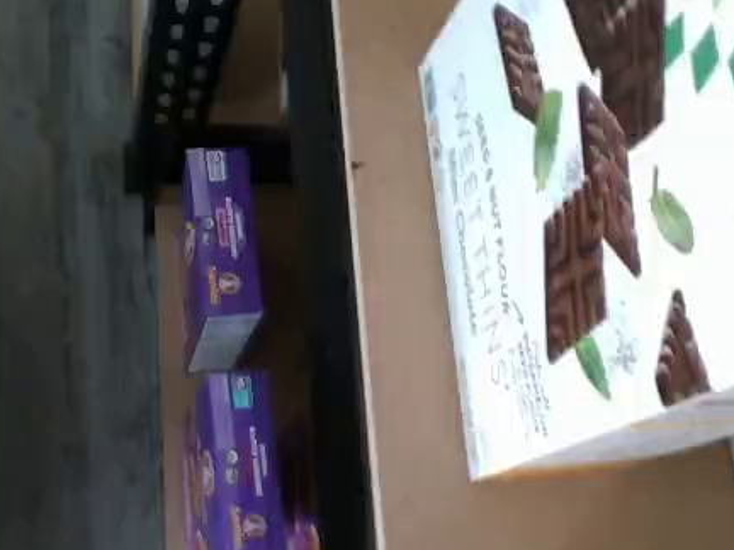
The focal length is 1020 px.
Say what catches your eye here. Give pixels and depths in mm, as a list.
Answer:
- tan board (403, 370): 316 mm
- taller white box (639, 168): 212 mm

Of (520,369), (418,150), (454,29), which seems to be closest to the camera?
(520,369)

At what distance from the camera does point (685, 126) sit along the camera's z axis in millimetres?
196

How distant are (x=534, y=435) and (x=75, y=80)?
3.114ft

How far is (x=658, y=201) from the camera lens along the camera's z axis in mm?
205

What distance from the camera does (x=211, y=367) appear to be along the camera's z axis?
3.129 ft

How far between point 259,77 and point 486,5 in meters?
0.824

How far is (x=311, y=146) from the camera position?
14.82 inches

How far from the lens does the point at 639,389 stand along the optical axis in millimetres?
215

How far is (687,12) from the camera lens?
196 millimetres

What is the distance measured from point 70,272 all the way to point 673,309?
91.3 cm

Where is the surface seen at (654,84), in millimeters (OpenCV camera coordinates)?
(58, -39, 207)

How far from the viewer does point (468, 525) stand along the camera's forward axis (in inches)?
12.00

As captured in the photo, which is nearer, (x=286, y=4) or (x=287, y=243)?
(x=286, y=4)

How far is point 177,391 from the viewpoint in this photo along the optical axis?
964 mm

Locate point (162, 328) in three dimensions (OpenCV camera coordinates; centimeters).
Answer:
(-19.3, 5.1, 97.5)

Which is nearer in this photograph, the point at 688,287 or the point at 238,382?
the point at 688,287

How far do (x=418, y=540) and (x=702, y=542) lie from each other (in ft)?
0.312
